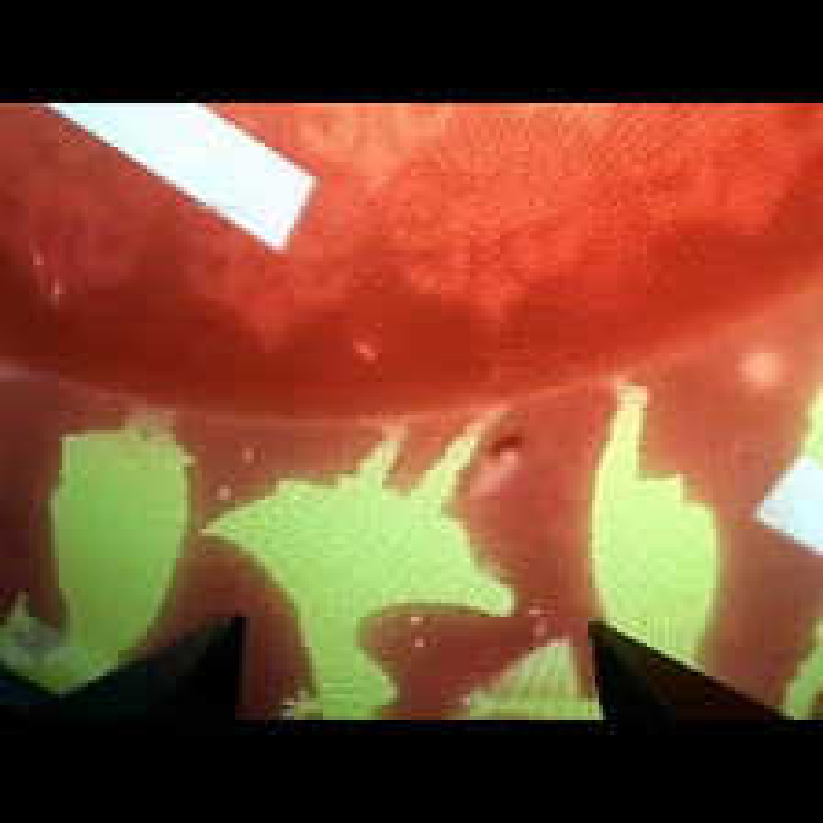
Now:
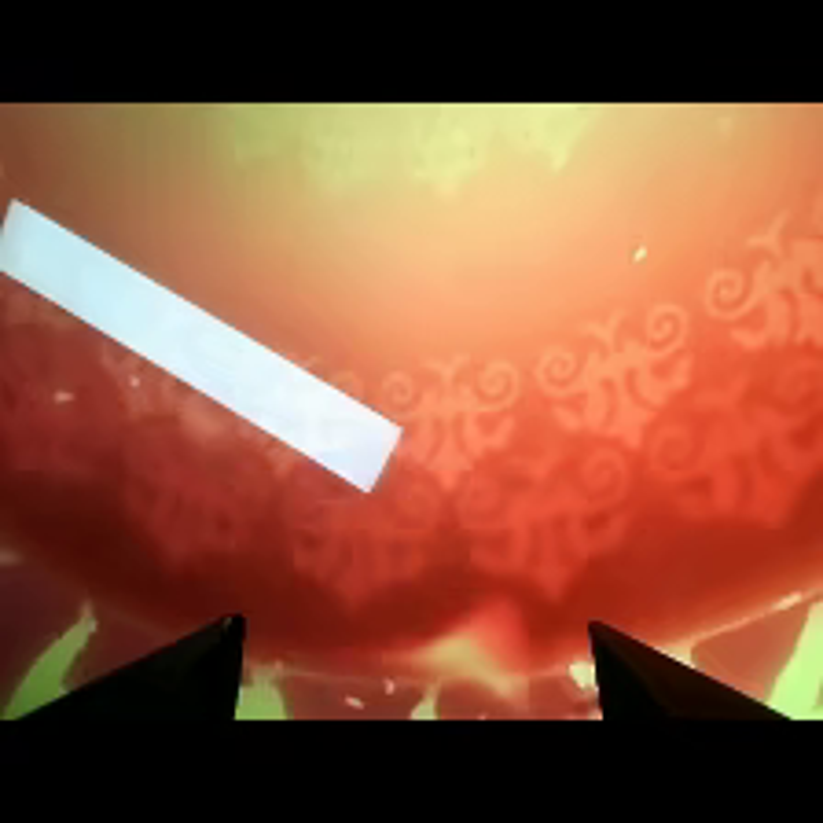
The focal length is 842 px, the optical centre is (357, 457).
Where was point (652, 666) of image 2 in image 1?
on the gripper
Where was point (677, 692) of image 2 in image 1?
on the gripper
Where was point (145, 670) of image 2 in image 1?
on the gripper
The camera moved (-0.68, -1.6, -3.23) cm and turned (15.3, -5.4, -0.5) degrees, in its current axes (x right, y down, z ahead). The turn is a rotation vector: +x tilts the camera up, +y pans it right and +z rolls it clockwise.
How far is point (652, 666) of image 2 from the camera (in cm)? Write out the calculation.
Same point in image 1: it moves with the camera, so can't triangulate
Depth: about 16.1 cm
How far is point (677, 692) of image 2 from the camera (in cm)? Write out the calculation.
Same point in image 1: it moves with the camera, so can't triangulate
Depth: about 14.9 cm
